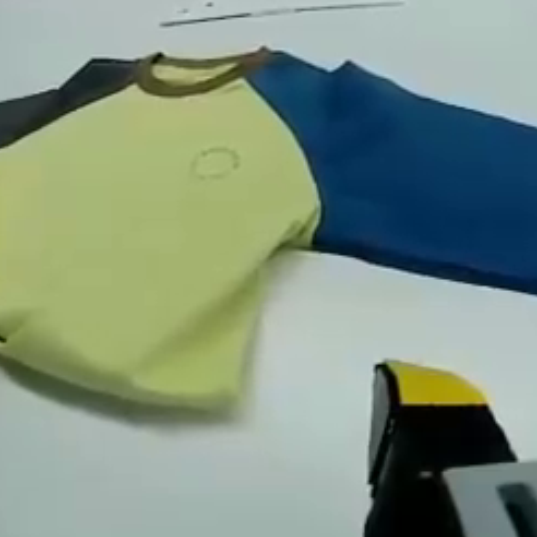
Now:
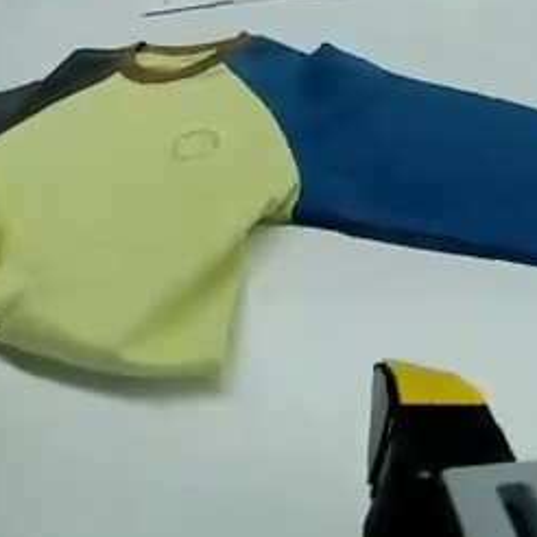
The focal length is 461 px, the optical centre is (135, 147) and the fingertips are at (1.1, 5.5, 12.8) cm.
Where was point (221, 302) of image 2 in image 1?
[237, 329]
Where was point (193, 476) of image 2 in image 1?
[202, 504]
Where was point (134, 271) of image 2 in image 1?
[148, 294]
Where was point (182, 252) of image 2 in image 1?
[198, 276]
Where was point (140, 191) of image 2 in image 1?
[156, 209]
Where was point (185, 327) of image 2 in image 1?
[199, 353]
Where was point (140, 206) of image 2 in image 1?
[156, 225]
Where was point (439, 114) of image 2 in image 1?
[463, 138]
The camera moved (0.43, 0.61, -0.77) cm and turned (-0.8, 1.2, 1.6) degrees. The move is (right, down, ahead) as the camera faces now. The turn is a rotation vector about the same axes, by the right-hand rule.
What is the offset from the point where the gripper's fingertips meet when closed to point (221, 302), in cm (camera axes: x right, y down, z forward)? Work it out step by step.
Match in image 1: (237, 329)
Lens distortion: too large to triangulate
Depth by eye ≈ 19.9 cm
Right of the camera ≈ 3.9 cm
Down from the camera ≈ 7.1 cm
Offset = (right, down, depth) - fingertips = (3.9, 7.1, 19.9) - (1.1, 5.5, 12.8) = (2.8, 1.6, 7.1) cm
Between the fingers? no
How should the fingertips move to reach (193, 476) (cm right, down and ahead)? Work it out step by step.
Match in image 1: (202, 504)
Lens distortion: too large to triangulate
Depth by eye ≈ 14.8 cm
Right of the camera ≈ 2.3 cm
Down from the camera ≈ 13.1 cm
Offset = (right, down, depth) - fingertips = (2.3, 13.1, 14.8) - (1.1, 5.5, 12.8) = (1.2, 7.6, 2.0) cm
Between the fingers? no
